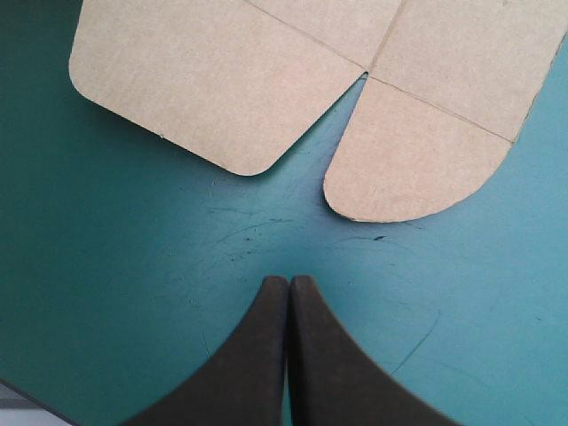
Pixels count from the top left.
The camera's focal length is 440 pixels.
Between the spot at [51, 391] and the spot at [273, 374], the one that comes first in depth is the spot at [273, 374].
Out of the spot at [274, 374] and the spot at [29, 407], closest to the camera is the spot at [274, 374].
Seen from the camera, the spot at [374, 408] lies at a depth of 6.3 cm.
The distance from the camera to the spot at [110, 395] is 24.2 cm.
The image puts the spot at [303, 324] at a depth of 9.2 cm.
